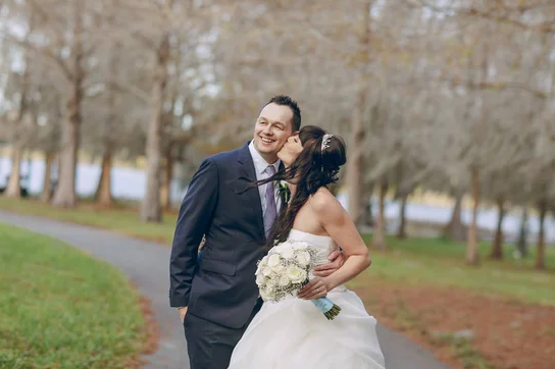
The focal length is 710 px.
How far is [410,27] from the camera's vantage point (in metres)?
16.6

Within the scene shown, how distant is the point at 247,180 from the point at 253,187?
98 millimetres

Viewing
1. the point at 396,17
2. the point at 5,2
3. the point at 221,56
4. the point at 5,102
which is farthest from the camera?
the point at 5,102

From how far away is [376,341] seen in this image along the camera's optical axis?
4.01m

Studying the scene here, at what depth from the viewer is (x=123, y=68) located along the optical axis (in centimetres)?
3189

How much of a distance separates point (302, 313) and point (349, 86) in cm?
1477

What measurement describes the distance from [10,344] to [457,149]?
673 inches

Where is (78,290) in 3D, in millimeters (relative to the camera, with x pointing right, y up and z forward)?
(-2722, -1441, 9663)

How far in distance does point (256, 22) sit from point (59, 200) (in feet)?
43.5

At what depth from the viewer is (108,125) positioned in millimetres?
33135

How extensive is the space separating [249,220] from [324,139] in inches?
24.4

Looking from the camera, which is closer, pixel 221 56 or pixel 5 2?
pixel 221 56

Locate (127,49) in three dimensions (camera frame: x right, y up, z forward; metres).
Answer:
(-6.31, 5.67, 29.64)

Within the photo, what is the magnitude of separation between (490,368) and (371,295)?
194 inches

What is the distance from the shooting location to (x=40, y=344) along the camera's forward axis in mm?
6525

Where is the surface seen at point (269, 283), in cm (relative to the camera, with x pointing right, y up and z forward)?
(-4, -48, 345)

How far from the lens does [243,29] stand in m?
20.6

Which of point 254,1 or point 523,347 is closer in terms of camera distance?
point 523,347

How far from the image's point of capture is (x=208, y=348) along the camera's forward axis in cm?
390

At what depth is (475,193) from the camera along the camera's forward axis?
2309 centimetres

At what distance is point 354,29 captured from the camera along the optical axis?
12.3 meters

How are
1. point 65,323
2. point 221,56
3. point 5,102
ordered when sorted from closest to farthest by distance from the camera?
1. point 65,323
2. point 221,56
3. point 5,102
